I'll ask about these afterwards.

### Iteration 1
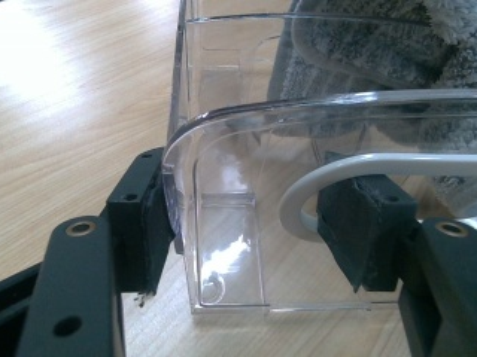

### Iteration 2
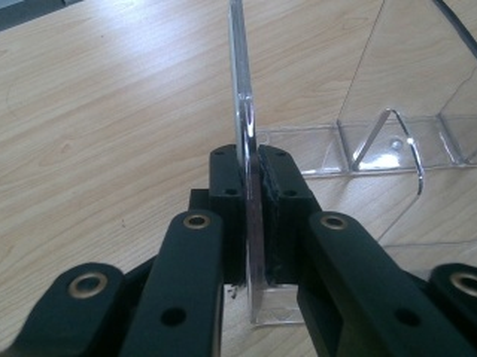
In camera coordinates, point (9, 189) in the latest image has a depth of 23.9 cm.
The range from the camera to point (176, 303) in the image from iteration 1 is 17.9 cm.
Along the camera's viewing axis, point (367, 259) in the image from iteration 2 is 6.5 cm out.
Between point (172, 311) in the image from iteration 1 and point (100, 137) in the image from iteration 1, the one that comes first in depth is point (172, 311) in the image from iteration 1.
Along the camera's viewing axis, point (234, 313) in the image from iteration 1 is 17.9 cm out.
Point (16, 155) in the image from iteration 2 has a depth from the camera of 25.6 cm.
